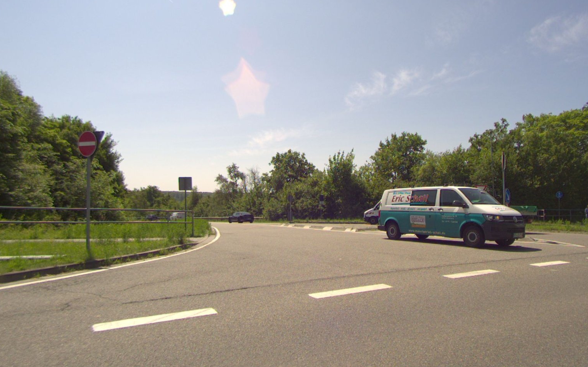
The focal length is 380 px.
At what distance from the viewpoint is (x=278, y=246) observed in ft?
36.5

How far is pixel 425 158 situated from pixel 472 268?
33.9 metres

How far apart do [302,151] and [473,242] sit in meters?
46.3

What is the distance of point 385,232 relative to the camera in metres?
14.8

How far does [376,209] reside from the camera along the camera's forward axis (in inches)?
604

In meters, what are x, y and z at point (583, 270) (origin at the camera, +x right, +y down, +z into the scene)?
(5.88, 1.70, 7.60)

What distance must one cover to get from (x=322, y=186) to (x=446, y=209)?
102ft

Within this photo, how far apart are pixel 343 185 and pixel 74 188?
25484 mm

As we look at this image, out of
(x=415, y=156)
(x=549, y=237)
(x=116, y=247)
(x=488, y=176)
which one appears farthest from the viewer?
(x=415, y=156)

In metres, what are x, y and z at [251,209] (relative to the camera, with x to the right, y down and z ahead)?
(-6.30, 3.66, 55.92)

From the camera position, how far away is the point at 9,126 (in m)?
23.1

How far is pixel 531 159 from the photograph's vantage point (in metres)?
35.2

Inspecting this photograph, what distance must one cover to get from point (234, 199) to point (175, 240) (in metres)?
51.4

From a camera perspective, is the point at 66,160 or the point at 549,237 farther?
the point at 66,160

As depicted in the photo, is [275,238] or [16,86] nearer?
[275,238]

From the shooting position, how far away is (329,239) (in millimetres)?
12926

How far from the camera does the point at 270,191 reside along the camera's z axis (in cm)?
5390

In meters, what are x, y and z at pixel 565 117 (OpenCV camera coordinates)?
(27.65, -6.44, 38.63)

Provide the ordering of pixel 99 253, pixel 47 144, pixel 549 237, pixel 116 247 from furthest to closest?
pixel 47 144, pixel 549 237, pixel 116 247, pixel 99 253

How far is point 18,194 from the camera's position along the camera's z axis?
20647mm

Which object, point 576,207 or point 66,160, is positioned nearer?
point 66,160

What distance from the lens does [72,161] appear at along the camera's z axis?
30141 mm

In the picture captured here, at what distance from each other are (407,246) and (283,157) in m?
44.9
